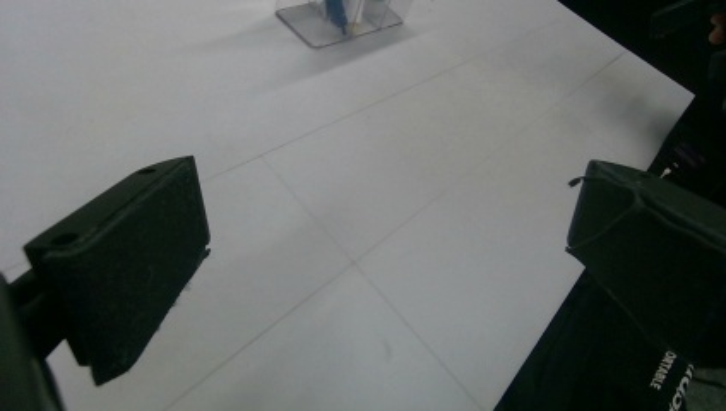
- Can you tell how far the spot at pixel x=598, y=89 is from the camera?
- 43.6 centimeters
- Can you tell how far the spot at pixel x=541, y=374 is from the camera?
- 21.5 centimeters
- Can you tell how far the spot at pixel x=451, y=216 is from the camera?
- 26.0 centimeters
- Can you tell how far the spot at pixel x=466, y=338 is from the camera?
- 21.4 centimeters
